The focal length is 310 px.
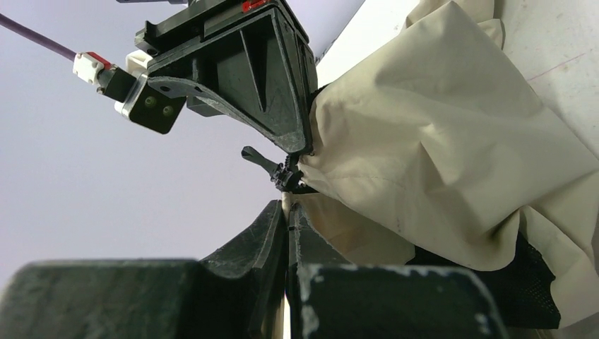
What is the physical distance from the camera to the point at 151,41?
193mm

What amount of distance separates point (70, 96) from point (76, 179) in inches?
7.60

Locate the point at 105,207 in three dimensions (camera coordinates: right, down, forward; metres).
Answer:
(-0.411, 0.072, 0.648)

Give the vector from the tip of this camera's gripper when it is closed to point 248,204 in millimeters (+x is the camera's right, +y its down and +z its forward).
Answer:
(-120, 61, 623)

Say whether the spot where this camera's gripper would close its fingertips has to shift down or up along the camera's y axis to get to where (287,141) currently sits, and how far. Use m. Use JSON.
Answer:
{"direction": "up", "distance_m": 0.034}

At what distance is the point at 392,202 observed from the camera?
0.520ft

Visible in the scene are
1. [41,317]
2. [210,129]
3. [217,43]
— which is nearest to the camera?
[41,317]

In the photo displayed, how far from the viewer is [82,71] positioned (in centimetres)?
22.7

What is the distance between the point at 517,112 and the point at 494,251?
0.096m

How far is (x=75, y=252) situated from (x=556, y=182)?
2.485 ft

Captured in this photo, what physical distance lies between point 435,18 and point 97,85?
241 millimetres

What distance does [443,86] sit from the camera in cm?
17.1

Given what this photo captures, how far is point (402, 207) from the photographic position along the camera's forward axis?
163 millimetres

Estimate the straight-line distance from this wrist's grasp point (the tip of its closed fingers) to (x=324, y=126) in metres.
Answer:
0.049

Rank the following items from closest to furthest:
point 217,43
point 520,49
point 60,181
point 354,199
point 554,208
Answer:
1. point 354,199
2. point 217,43
3. point 554,208
4. point 520,49
5. point 60,181

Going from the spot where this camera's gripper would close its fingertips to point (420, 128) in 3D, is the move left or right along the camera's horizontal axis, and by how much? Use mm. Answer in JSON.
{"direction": "right", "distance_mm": 72}

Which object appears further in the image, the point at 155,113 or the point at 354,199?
the point at 155,113

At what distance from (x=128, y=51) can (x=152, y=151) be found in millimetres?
266

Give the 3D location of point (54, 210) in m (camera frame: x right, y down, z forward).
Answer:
(-0.494, 0.074, 0.611)

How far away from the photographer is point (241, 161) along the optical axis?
0.797 meters

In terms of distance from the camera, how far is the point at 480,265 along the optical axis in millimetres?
198

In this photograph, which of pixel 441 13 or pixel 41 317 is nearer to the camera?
pixel 41 317

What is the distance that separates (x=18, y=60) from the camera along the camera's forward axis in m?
0.657

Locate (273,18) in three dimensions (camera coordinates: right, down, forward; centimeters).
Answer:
(-1.4, -8.5, 16.7)

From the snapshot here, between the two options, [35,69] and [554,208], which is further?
[35,69]

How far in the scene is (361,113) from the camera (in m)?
0.163

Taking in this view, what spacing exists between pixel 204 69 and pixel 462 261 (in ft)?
0.656
